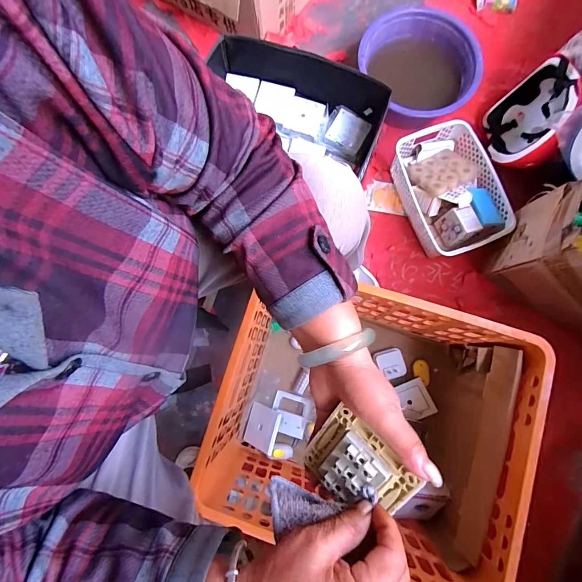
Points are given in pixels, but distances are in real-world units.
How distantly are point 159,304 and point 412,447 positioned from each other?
9.08 inches

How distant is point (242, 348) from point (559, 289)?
0.58 m

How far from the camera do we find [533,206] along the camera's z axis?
71.0 centimetres

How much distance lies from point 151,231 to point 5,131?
99 millimetres

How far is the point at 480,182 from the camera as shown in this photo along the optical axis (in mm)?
781

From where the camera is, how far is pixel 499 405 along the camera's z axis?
54.5cm

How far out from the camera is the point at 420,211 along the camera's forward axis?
2.542 feet

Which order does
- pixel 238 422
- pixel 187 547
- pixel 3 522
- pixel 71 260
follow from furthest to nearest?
pixel 238 422, pixel 187 547, pixel 3 522, pixel 71 260

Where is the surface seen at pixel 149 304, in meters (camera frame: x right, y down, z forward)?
(-0.115, 0.011, 0.269)

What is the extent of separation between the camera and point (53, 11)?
14.0 cm

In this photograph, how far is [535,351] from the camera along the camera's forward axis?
0.51 meters

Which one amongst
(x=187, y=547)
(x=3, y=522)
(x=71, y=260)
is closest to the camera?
(x=71, y=260)

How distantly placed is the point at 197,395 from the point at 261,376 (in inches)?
6.84

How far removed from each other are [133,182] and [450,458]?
72.3cm

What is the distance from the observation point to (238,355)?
0.52 meters

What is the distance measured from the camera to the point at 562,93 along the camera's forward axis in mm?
701

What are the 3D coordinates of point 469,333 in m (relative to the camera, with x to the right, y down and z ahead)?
(0.314, 0.075, 0.585)

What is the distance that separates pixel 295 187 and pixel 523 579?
1074 mm

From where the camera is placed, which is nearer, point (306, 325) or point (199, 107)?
point (199, 107)

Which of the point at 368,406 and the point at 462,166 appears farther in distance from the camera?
the point at 462,166

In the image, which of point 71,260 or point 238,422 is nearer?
point 71,260

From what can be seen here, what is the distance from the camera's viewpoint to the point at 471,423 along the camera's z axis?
24.02 inches

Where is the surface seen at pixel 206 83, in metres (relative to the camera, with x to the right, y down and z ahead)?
(-0.060, -0.149, 0.238)
